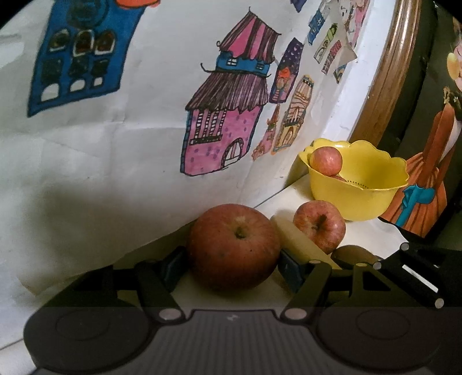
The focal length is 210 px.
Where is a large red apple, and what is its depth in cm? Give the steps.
Location: (233, 245)
Opposite edges: (188, 236), (277, 260)
Size in the image = √((277 − 188)² + (260 − 236)²) = 92 px
Actual size ≈ 5.9 cm
Depth = focal length × actual size / size in the image = 210 × 5.9 / 92 = 13.5 cm
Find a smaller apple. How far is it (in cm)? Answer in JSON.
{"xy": [320, 228], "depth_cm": 21.5}
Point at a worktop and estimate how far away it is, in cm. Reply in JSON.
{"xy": [361, 233], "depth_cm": 34.7}
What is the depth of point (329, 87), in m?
0.307
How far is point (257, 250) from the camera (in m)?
0.126
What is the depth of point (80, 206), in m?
0.071
